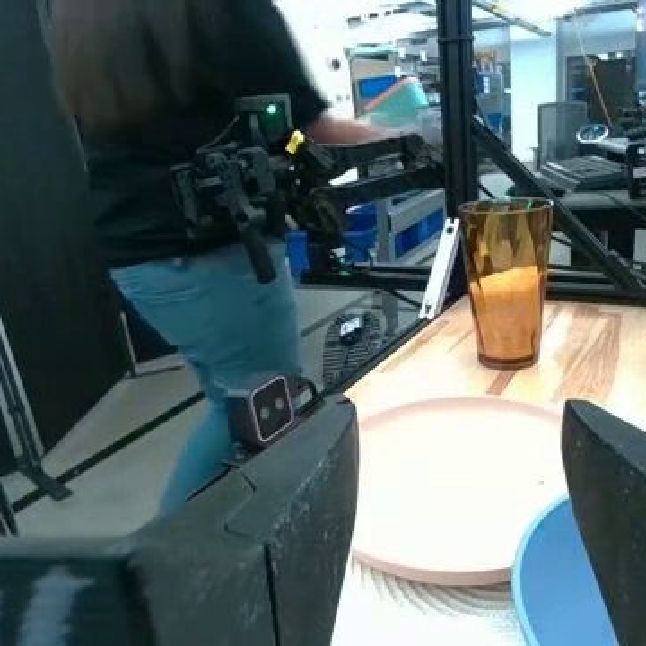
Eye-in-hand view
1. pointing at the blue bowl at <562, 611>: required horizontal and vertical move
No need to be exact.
Right by 58 millimetres, down by 145 millimetres.
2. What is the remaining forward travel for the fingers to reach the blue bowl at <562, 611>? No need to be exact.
93 millimetres.
